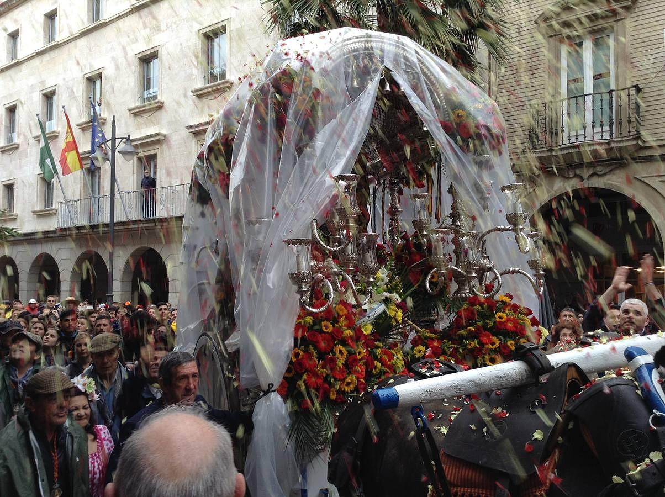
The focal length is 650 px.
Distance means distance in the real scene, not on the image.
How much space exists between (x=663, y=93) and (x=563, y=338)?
8350 millimetres

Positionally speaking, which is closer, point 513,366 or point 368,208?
point 513,366

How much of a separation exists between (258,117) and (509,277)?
2417 mm

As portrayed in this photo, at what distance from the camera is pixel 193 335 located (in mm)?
5508

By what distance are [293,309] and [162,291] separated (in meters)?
18.7

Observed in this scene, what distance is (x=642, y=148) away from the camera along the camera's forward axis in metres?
12.2

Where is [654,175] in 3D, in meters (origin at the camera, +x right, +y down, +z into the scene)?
(5.95, -1.34, 12.04)

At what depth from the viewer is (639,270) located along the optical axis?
488 inches

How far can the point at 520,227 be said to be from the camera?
16.0 ft

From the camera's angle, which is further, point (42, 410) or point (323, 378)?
point (323, 378)

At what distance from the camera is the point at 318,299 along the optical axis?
473 centimetres

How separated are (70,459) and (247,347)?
1326mm

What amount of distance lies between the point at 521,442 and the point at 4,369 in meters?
4.14

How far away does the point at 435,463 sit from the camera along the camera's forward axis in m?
2.48

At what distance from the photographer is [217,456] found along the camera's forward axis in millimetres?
1497

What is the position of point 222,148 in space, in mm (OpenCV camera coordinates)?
(-900, -823, 5348)

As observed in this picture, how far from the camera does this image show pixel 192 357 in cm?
368

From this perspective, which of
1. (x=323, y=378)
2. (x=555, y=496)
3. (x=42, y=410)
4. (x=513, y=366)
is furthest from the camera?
(x=323, y=378)

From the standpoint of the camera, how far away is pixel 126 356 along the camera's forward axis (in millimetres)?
6664

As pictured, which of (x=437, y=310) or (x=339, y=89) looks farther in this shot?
(x=437, y=310)

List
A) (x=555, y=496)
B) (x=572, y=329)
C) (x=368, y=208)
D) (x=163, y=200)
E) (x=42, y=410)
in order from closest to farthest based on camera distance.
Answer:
(x=555, y=496) < (x=42, y=410) < (x=572, y=329) < (x=368, y=208) < (x=163, y=200)

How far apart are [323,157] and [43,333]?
4.73 metres

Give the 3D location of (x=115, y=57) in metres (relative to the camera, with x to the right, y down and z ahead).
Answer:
(-7.16, -6.30, 21.44)
